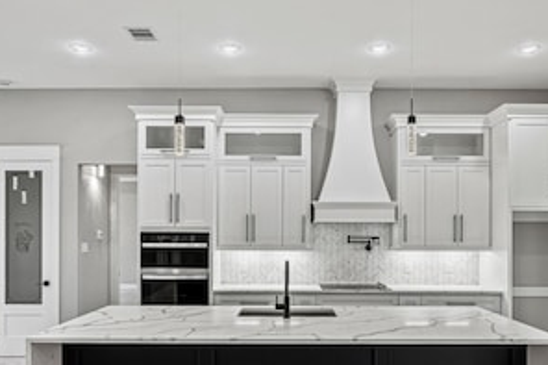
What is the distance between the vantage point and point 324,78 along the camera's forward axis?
6.30 meters

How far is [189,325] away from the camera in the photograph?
345cm

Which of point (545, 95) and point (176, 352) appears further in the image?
point (545, 95)

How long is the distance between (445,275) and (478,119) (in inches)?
68.2

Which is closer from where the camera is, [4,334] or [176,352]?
[176,352]

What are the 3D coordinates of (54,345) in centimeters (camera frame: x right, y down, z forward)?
(-130, 98, 347)

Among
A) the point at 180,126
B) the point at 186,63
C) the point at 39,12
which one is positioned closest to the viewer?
the point at 180,126

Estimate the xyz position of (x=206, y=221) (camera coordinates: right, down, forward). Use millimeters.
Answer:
(-699, 416, 6110)

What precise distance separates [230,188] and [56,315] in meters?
2.51

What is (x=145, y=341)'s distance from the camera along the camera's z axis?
305cm

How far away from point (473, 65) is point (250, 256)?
9.97 ft

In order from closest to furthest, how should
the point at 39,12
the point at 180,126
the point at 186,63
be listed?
the point at 180,126, the point at 39,12, the point at 186,63

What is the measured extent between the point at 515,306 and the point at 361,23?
3.71 meters

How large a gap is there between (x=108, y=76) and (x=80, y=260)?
2.07 m

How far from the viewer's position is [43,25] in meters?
4.76

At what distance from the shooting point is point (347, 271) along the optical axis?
6.46 m

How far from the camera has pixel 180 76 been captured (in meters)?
6.27

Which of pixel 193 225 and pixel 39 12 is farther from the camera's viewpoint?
pixel 193 225

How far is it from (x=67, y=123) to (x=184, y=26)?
2.73m

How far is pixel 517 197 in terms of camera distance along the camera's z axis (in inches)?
226

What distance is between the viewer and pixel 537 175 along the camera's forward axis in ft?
18.9

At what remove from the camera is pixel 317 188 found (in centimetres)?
662

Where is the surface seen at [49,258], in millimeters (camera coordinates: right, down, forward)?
(-2533, 870, 6653)
